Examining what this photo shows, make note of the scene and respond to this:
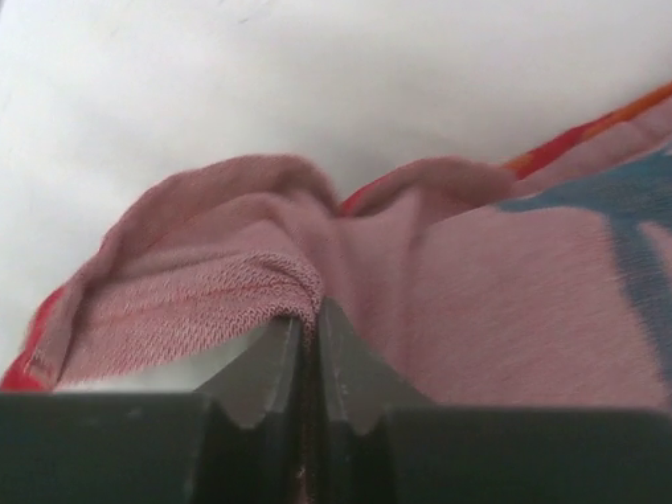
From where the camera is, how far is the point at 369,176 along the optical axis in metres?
0.397

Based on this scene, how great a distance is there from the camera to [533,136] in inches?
14.47

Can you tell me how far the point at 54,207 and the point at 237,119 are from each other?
0.653ft

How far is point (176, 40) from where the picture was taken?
1.416 feet

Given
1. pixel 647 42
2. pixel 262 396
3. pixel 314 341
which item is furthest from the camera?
pixel 647 42

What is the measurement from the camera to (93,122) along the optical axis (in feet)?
1.490

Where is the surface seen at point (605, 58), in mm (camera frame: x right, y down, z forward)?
(185, -133, 360)

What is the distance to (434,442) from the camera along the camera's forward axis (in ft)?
0.106

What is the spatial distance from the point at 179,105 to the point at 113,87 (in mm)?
70

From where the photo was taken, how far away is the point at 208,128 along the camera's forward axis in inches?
16.80

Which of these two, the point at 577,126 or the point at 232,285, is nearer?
the point at 232,285

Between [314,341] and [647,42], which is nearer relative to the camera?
[314,341]

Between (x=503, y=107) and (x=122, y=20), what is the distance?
1.095 ft

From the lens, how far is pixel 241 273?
13.0 centimetres

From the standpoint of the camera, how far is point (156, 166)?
0.440 metres

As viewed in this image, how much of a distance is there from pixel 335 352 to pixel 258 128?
34.2cm

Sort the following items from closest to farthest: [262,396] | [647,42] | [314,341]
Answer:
[262,396] → [314,341] → [647,42]

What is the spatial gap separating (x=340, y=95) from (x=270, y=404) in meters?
0.354

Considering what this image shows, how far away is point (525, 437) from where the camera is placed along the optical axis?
3.3 centimetres

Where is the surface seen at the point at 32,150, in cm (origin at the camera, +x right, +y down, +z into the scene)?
(-28.8, -9.7, 47.2)

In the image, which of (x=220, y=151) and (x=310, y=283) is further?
(x=220, y=151)

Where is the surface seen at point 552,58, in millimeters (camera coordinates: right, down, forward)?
(152, -136, 367)
